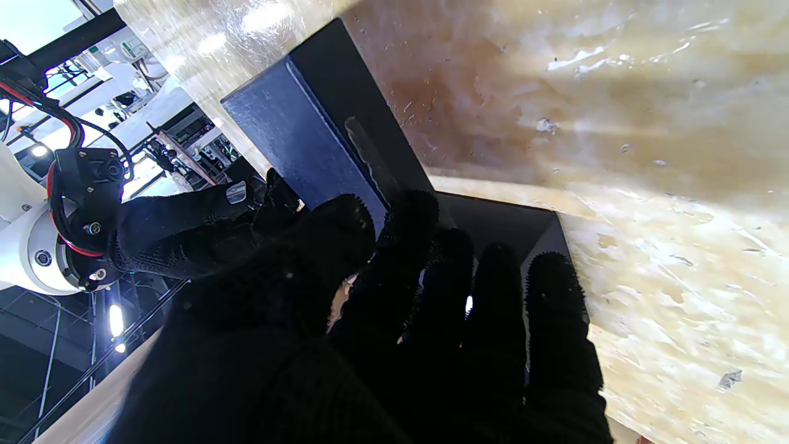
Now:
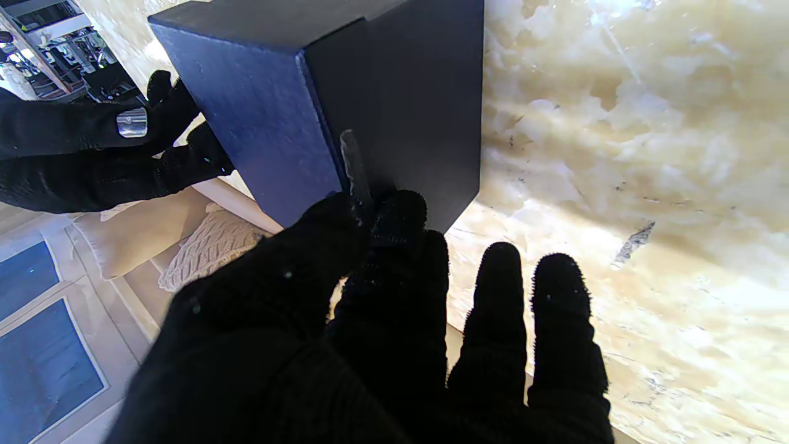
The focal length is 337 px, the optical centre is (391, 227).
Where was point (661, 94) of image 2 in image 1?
[715, 304]
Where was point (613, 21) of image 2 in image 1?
[665, 263]
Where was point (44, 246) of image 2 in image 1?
hidden
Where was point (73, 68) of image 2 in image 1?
[215, 163]
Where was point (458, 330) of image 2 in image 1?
hidden
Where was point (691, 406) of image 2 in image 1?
out of view
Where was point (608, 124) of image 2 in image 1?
[681, 310]
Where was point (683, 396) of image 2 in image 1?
out of view
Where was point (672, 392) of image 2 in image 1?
out of view
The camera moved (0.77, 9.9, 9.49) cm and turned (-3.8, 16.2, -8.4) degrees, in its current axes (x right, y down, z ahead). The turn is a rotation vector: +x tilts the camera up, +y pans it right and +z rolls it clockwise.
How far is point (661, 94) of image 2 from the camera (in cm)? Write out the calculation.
Same point in image 1: (715, 304)
Lens distortion: small
With the camera's turn undone = (715, 304) rotated by (3.8, -16.2, 8.4) degrees = (555, 300)
Parallax in y = 300 − 94 = 206 px
Pixels from centre = 300 − 227 = 73 px
Depth = (focal length × move down − pixels from centre × move ahead) / parallax = (337 × 9.9 − 73 × 9.49) / 206 = (3336.3 − 692.77) / 206 = 2643.53 / 206 = 12.8 cm
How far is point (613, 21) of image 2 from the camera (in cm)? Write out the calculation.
Same point in image 1: (665, 263)
Lens distortion: small
With the camera's turn undone = (665, 263) rotated by (3.8, -16.2, 8.4) degrees = (527, 264)
Parallax in y = 264 − 21 = 243 px
Pixels from centre = 264 − 227 = 37 px
Depth = (focal length × move down − pixels from centre × move ahead) / parallax = (337 × 9.9 − 37 × 9.49) / 243 = (3336.3 − 351.13) / 243 = 2985.17 / 243 = 12.3 cm
